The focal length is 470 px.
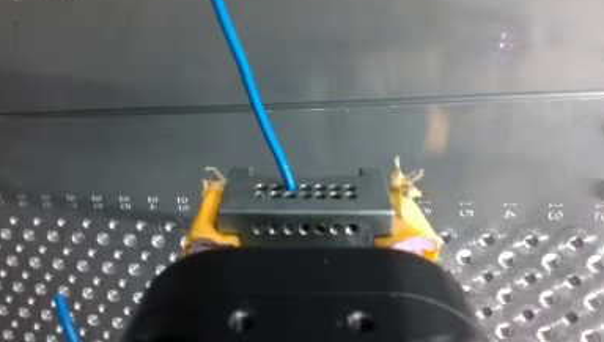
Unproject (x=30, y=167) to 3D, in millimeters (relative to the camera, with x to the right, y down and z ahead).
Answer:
(-179, -2, 314)

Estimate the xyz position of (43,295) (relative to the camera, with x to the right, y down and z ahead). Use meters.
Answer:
(-0.185, 0.089, 0.339)

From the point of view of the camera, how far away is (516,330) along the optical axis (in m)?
0.246

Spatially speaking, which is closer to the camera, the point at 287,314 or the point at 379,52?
the point at 287,314

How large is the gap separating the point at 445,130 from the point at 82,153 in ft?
0.721

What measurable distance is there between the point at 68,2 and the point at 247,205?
223 millimetres

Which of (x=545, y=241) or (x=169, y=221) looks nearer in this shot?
(x=545, y=241)

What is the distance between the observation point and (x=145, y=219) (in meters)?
0.297

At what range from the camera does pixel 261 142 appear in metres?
0.261

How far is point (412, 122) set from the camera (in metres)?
0.235

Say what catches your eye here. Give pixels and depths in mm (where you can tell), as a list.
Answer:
- grey connector (302, 200): 120 mm
- blue cable (247, 78)
- perforated table (460, 54): 221 mm

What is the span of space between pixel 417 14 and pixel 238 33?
0.302 feet

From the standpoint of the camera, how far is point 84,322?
333 millimetres

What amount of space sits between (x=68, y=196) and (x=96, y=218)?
2.4 cm

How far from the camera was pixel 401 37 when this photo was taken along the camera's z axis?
22.7 cm

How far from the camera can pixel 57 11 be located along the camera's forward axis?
0.910 feet

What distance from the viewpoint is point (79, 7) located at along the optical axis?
272 mm

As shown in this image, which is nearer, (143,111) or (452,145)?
(452,145)
